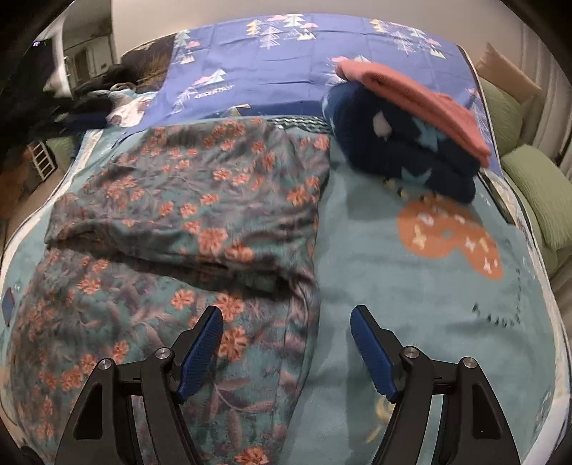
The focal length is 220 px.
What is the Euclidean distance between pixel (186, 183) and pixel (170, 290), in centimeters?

The distance is about 12.7 centimeters.

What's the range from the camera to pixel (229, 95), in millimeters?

About 589 millimeters.

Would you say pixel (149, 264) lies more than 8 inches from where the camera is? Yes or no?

no

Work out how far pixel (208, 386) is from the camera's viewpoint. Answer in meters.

I'd estimate 0.098 meters.

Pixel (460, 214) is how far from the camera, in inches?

Looks like 7.6 inches.

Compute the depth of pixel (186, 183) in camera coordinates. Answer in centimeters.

About 21.0 centimeters from the camera.

